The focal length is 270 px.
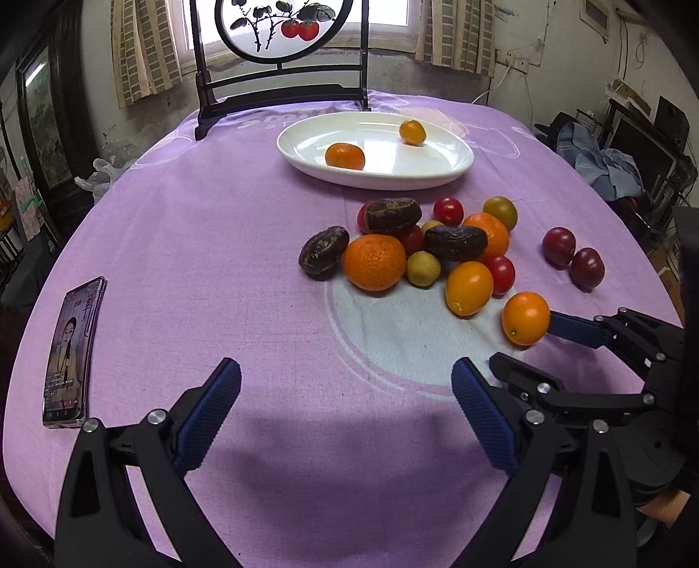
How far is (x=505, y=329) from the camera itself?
6.39 inches

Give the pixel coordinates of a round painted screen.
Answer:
[284,83]

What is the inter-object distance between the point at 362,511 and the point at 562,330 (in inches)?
7.01

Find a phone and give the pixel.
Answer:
(72, 350)

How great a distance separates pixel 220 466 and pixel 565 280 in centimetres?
32.7

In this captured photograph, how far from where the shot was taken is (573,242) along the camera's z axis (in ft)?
0.64

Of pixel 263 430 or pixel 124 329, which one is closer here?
pixel 263 430

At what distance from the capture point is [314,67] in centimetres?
40.4

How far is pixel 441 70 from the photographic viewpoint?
2.710ft

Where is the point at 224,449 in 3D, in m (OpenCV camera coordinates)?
(-0.071, 0.095, 0.125)

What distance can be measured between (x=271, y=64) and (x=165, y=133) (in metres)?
0.95

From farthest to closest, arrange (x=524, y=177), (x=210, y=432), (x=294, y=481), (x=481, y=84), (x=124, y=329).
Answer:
(x=481, y=84)
(x=524, y=177)
(x=124, y=329)
(x=294, y=481)
(x=210, y=432)

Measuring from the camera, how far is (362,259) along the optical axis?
17.7cm

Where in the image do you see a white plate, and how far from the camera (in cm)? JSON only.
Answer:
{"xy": [455, 173], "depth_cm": 24.3}

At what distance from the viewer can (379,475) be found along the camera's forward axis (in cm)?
11.9

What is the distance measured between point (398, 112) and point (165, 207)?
1.513ft

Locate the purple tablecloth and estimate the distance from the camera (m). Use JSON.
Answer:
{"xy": [197, 262], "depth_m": 0.214}

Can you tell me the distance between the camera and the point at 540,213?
0.885ft

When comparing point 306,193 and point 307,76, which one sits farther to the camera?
point 307,76

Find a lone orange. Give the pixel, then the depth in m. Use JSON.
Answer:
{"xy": [525, 318], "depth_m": 0.149}

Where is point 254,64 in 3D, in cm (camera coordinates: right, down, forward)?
(-38.4, -93.7, 78.9)

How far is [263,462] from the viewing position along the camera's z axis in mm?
123
